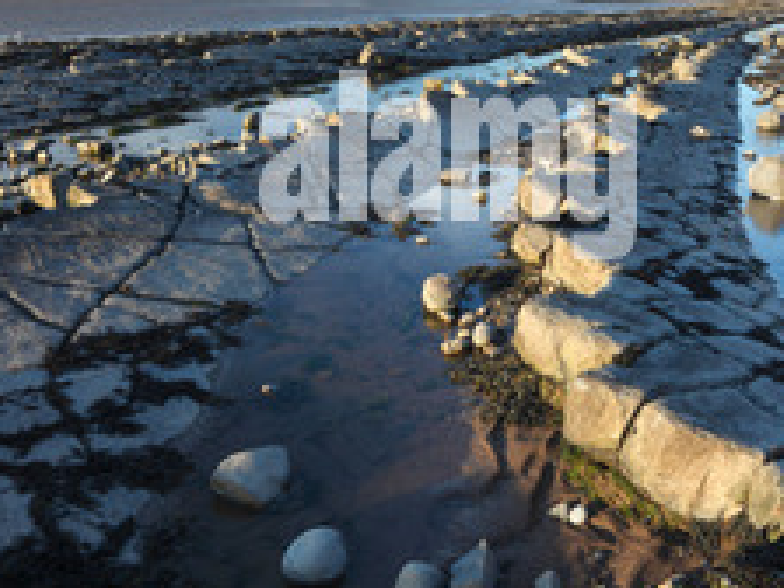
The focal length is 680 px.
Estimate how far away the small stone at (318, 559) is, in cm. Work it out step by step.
Edges: (281, 557), (348, 556)
Real size ≈ 28.3 cm
Apparent size = √((348 - 281)² + (557 - 556)²) = 67 px
Depth = focal length × real size / apparent size = 680 × 28.3 / 67 = 287.2 cm
